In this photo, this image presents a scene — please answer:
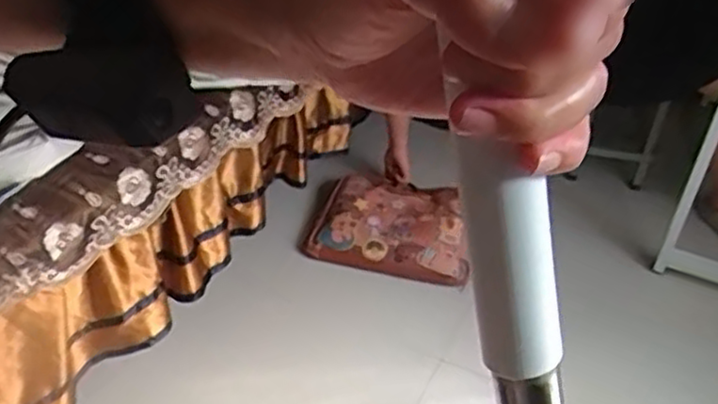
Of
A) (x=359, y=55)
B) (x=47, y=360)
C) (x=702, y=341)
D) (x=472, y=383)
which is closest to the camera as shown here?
(x=359, y=55)

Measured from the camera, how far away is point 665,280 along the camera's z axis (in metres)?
1.71

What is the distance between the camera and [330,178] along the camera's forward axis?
192.3cm

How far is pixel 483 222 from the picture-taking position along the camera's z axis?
0.23m

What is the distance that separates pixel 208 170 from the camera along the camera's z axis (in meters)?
1.33

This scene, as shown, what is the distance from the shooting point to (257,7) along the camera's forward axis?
240mm

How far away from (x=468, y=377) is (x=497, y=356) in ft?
3.98

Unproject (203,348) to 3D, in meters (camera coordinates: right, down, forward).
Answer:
(-0.325, 0.309, 1.495)

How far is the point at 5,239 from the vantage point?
1030 millimetres

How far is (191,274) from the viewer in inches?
53.38

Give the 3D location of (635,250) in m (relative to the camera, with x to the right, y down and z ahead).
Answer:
(0.694, 0.123, 1.745)

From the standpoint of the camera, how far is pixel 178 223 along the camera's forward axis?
1.30 m

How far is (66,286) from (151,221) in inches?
7.25

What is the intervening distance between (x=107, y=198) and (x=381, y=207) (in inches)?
31.71

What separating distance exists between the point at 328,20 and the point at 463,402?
1264 millimetres

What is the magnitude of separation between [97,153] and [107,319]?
0.925ft

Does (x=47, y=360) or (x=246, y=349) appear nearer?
(x=47, y=360)

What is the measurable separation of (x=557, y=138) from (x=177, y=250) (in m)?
1.17

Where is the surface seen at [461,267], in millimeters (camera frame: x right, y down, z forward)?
(238, 153, 1628)

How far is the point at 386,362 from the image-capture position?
1.49 meters

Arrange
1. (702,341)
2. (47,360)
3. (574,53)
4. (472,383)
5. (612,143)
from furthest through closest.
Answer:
(612,143)
(702,341)
(472,383)
(47,360)
(574,53)

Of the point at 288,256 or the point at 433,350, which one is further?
the point at 288,256
